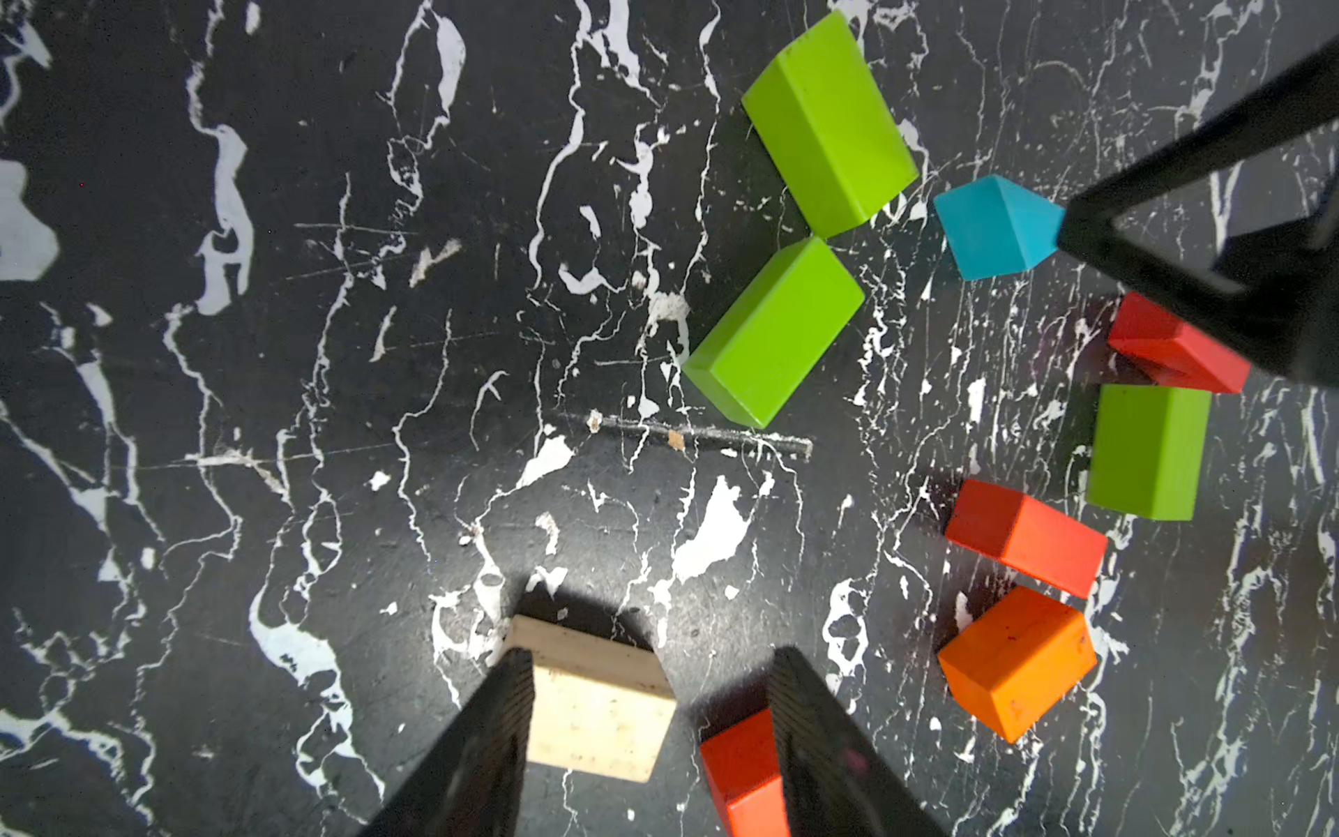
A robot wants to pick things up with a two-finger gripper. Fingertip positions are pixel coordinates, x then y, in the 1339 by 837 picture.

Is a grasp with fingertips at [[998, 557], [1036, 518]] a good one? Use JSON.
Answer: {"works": false, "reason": "too_narrow"}

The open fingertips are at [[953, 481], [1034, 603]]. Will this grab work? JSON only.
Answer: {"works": false, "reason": "blocked"}

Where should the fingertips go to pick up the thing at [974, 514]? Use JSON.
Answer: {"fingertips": [[986, 585], [1027, 480]]}

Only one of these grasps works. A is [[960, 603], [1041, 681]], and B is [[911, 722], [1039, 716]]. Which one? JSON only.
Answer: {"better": "A", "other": "slips"}

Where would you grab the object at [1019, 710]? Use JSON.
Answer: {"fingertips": [[931, 695], [1057, 596]]}

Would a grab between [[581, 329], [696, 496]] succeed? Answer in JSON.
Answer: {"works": false, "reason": "misses"}

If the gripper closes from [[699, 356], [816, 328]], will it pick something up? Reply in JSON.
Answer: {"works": false, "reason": "too_narrow"}

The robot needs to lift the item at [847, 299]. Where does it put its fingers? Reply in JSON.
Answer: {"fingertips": [[708, 226], [801, 432]]}

